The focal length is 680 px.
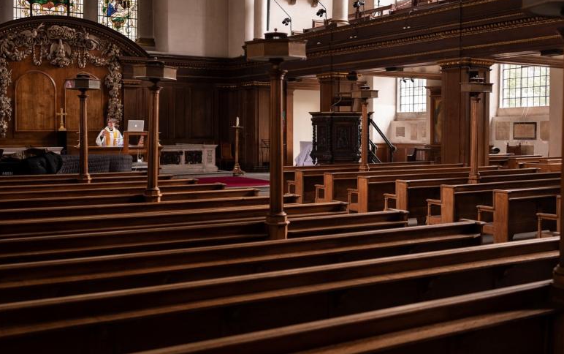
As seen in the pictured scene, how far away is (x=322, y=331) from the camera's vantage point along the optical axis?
8.70ft

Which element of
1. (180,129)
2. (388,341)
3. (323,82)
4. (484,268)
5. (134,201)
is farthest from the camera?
(180,129)

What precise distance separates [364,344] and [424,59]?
12541 mm

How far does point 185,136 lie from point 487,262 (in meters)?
17.7

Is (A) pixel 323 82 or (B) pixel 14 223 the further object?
(A) pixel 323 82

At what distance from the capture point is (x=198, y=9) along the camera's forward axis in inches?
845

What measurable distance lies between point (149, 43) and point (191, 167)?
5068 millimetres

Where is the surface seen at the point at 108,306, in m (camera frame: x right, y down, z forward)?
(-0.76, 0.56, 3.05)

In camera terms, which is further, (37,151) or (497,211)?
(37,151)

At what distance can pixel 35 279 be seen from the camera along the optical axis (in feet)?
11.9

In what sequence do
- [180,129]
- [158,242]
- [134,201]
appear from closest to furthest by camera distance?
[158,242], [134,201], [180,129]

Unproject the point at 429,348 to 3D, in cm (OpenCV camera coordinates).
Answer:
(62, 72, 287)

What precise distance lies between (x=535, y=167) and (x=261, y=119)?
351 inches

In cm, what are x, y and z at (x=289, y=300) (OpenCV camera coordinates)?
(4, 61, 337)

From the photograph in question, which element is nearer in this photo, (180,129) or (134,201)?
(134,201)

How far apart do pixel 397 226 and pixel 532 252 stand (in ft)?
4.06

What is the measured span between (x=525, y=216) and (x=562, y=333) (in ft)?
16.2

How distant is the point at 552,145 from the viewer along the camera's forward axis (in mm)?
17507

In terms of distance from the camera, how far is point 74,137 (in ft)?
63.3

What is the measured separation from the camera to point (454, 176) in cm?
1051

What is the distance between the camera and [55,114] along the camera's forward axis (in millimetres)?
19089

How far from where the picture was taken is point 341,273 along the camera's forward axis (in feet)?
12.1

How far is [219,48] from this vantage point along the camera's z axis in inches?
865
